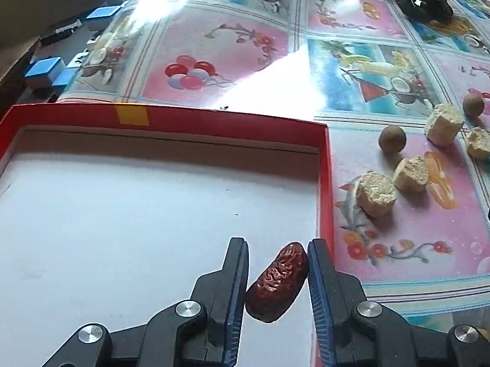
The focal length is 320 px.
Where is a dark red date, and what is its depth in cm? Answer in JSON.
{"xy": [275, 290], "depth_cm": 10.2}
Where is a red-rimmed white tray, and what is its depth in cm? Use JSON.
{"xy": [100, 210], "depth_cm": 18.8}
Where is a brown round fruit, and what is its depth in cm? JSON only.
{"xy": [391, 139], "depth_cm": 22.5}
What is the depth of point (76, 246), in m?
0.17
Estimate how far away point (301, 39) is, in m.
0.34
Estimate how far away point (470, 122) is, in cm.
26.4
